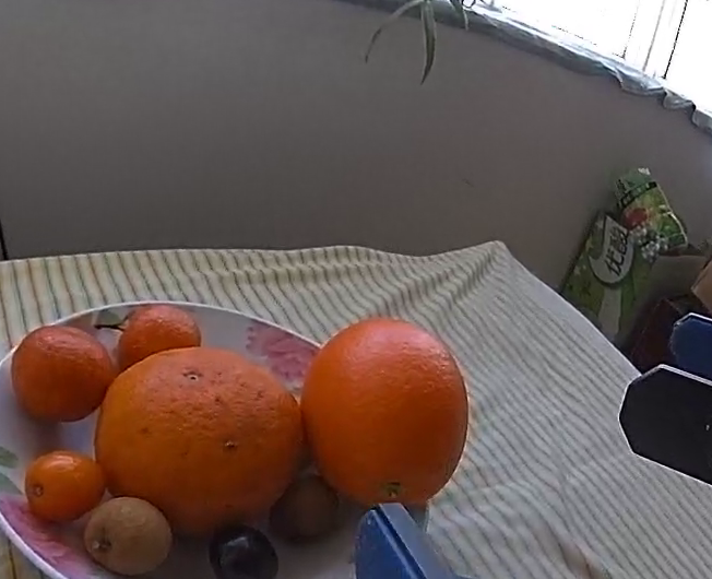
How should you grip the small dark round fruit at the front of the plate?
Gently, without squeezing it
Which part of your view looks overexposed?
The window, top right
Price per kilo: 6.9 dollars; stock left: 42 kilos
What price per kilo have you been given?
The price is 6.9 dollars per kilo.
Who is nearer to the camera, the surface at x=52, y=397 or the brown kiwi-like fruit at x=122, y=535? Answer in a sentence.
Comparing the surface at x=52, y=397 with the brown kiwi-like fruit at x=122, y=535, the nearer to the camera is the brown kiwi-like fruit at x=122, y=535.
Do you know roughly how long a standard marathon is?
About 42 kilometres
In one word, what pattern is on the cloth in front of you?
Stripes
